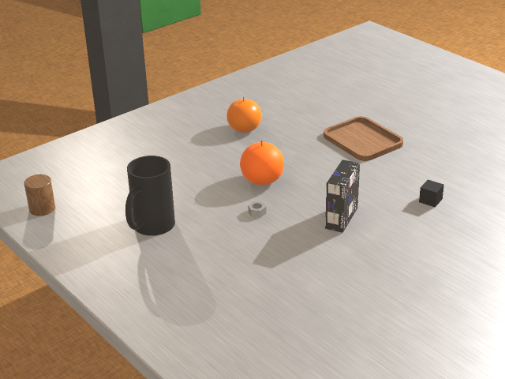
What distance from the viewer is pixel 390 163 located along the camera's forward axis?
157.0cm

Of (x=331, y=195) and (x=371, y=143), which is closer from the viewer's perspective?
(x=331, y=195)

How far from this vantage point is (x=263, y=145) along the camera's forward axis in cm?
149.3

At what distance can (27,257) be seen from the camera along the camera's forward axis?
1.378 meters

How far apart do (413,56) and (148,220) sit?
81.6 cm

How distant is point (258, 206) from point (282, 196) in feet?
0.185

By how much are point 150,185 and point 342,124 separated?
1.524ft

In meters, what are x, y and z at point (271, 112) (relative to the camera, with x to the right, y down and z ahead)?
(0.037, -0.148, 1.736)

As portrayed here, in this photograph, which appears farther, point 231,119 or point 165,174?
point 231,119

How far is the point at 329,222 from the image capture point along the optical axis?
55.02 inches

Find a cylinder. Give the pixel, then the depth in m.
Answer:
(39, 195), 1.434 m

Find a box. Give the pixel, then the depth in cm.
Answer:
(342, 196), 136.2 cm

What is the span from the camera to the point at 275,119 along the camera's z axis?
1.711 metres

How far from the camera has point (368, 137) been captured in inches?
64.55

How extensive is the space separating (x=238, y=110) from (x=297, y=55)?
370mm

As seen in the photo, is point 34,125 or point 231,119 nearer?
point 231,119

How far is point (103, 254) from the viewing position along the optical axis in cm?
136.4

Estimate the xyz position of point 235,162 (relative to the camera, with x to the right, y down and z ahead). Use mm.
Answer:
(-30, -48, 1583)

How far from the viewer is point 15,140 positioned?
290.0cm
